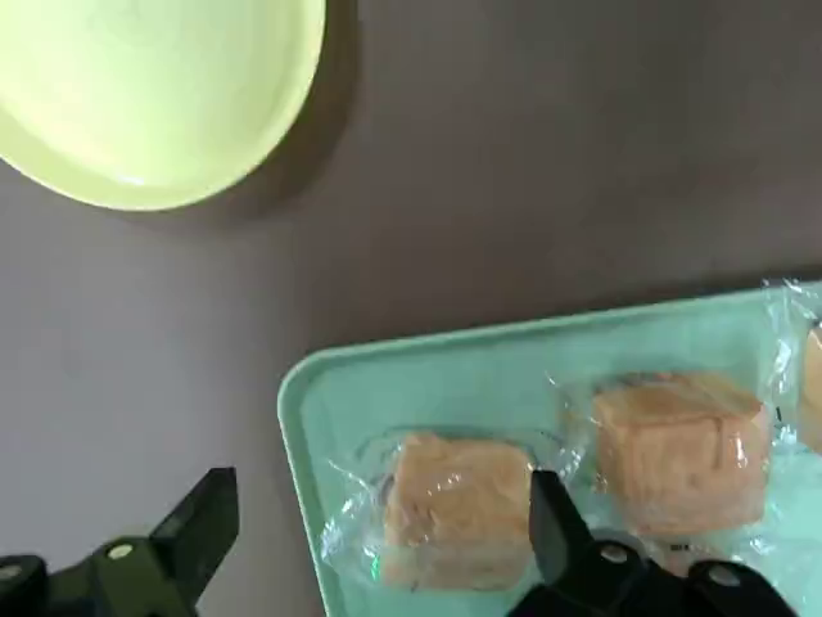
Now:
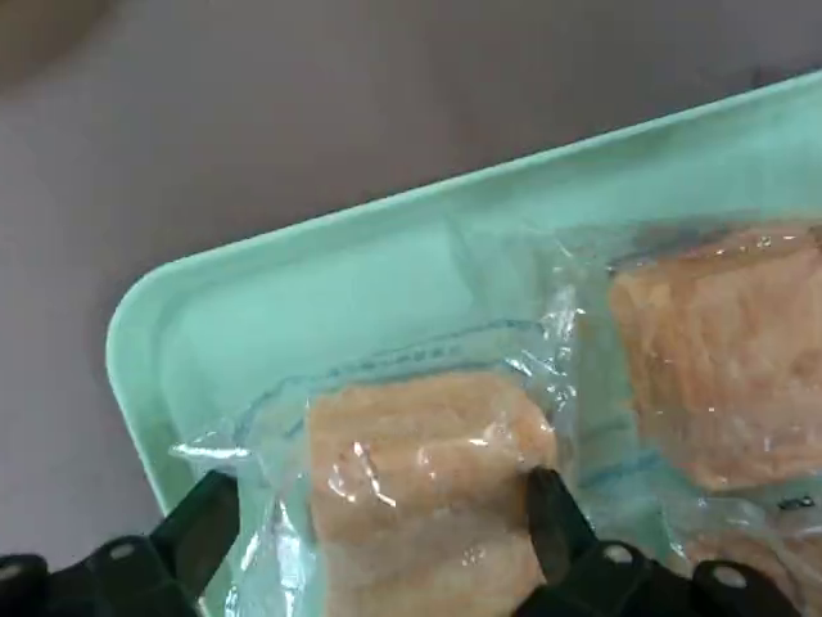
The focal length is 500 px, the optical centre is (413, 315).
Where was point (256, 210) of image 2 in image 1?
[383, 323]
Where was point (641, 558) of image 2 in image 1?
on the gripper
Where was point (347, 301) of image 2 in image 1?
[432, 387]
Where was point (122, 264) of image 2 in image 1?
[292, 344]
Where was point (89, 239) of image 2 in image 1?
[273, 326]
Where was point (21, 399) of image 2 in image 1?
[217, 416]
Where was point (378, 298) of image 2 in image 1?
[452, 388]
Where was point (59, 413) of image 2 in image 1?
[239, 428]
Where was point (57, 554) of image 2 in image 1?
hidden
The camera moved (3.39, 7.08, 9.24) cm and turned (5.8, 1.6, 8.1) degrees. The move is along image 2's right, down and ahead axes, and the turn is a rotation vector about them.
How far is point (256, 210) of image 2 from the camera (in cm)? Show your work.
In image 1: (383, 323)
Lens distortion: small
Corrected for the turn = (383, 323) rotated by (-5.8, -1.6, -8.1) degrees = (374, 379)
Shift in y = 379 - 210 = 169 px
Pixels from centre = 379 - 315 = 64 px
Depth = (focal length * move down - pixels from centre * move ahead) / shift = (500 * 7.08 - 64 * 9.24) / 169 = (3540 - 591.36) / 169 = 2948.64 / 169 = 17.4 cm
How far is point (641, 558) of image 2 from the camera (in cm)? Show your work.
In image 1: it moves with the camera, so can't triangulate
Depth: about 9.5 cm
